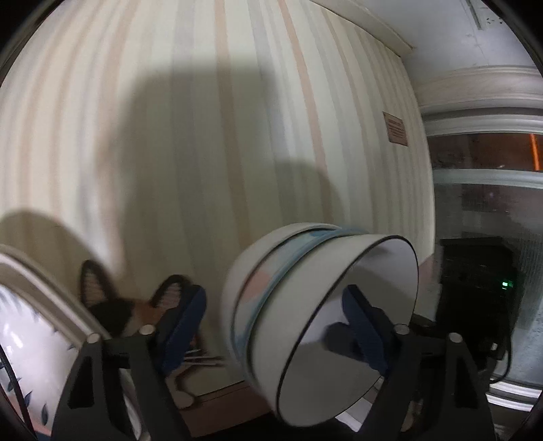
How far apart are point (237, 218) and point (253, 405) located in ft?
0.741

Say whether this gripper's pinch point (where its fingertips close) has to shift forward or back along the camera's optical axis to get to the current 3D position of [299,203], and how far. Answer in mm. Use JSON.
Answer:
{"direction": "forward", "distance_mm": 53}

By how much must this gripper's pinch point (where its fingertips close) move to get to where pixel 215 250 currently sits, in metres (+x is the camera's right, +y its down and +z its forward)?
(-0.044, -0.020, 0.020)

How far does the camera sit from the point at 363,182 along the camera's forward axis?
226mm

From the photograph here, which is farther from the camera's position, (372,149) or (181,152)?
(372,149)

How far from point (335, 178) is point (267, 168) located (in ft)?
0.259

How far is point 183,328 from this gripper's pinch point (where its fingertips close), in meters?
0.066

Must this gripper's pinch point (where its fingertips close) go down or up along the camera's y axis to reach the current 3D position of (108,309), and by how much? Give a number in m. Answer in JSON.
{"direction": "down", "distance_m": 0.025}

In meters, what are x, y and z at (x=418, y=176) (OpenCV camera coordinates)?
(0.272, -0.102, 0.314)

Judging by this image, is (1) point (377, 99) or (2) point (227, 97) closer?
(2) point (227, 97)

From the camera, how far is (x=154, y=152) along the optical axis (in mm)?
119

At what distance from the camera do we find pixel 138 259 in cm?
12.2

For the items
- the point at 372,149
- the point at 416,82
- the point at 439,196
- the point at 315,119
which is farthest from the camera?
the point at 439,196

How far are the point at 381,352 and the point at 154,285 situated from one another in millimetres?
145

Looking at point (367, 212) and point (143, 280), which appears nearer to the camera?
point (143, 280)

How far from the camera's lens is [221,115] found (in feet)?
0.455

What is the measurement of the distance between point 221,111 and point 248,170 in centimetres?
5.4

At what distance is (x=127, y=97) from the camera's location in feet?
0.327

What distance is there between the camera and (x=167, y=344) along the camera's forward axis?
2.54 inches

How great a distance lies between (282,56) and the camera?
0.155m

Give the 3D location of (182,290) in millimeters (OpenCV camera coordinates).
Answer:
(-68, 45, 140)

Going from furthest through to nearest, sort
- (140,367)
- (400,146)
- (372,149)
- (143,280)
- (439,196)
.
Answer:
(439,196) → (400,146) → (372,149) → (143,280) → (140,367)

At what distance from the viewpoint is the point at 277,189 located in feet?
0.558

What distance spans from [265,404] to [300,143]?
11.95 inches

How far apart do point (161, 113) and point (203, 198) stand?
0.241ft

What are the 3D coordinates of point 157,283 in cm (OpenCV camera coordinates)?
(-8.4, 3.8, 13.1)

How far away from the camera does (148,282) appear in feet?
0.417
